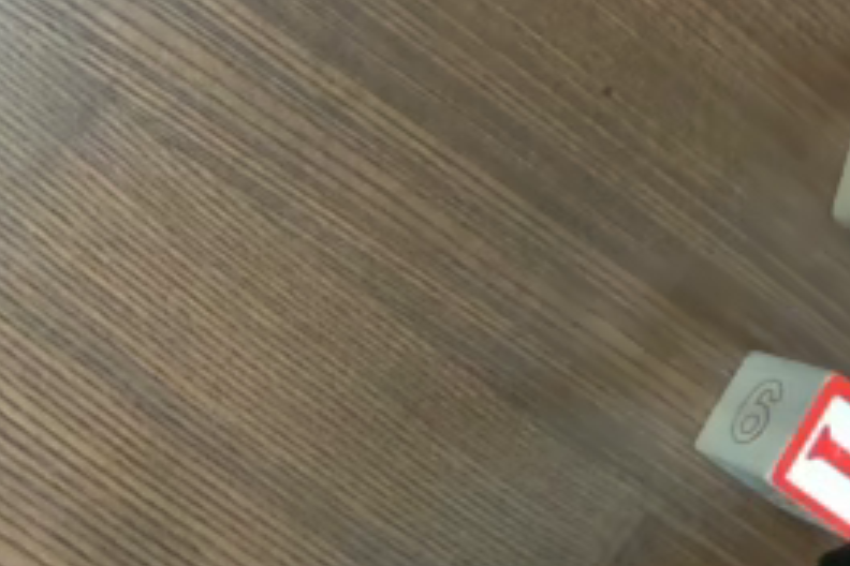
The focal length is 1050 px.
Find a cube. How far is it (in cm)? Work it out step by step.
Location: (809, 442)
Edge pixels: (773, 496), (844, 382)
Size in pixels = √((844 - 773)² + (496 - 382)²) = 134 px
True size ≈ 3.1 cm
Distance = focal length × true size / size in pixels = 1050 × 3.1 / 134 = 24.3 cm
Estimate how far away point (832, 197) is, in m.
0.270
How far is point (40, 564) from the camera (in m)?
0.228
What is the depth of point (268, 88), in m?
0.236
